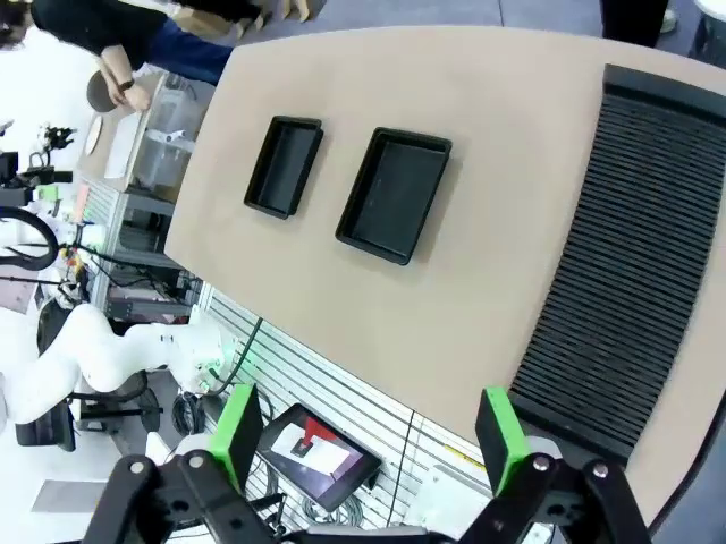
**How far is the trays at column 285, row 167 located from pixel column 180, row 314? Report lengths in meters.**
1.71 m

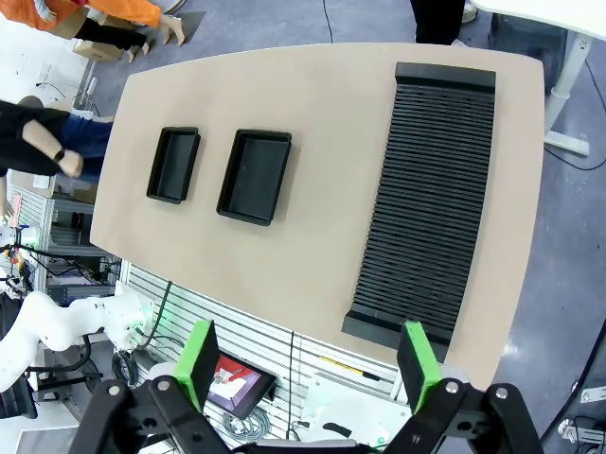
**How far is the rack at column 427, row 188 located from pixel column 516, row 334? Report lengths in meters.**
1.06 m

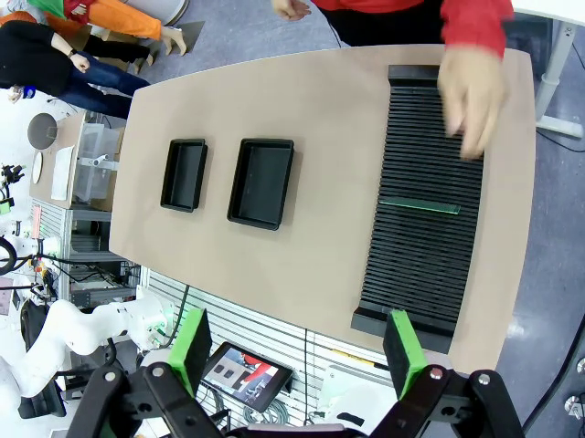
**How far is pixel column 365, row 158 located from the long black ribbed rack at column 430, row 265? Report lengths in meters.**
0.23 m

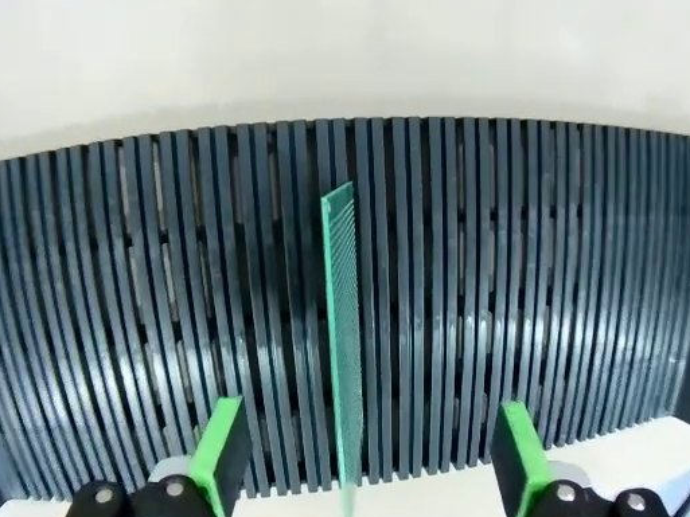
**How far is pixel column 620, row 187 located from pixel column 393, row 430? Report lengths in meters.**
0.17 m

